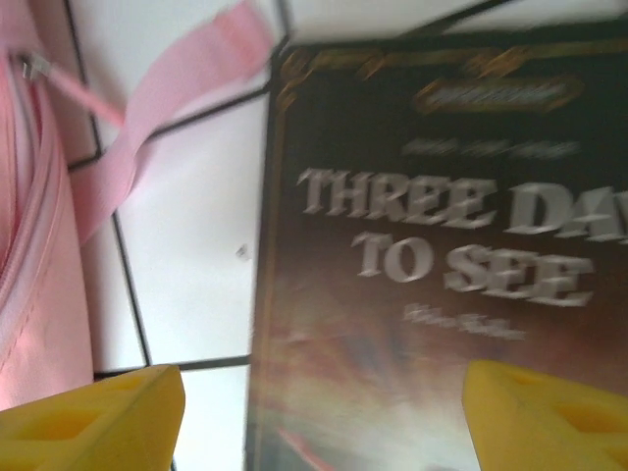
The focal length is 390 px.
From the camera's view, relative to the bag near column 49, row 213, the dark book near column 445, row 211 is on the right.
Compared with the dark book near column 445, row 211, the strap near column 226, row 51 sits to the left in the photo.
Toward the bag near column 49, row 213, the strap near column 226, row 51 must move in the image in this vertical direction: down.
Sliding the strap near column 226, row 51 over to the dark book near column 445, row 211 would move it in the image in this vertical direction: down.
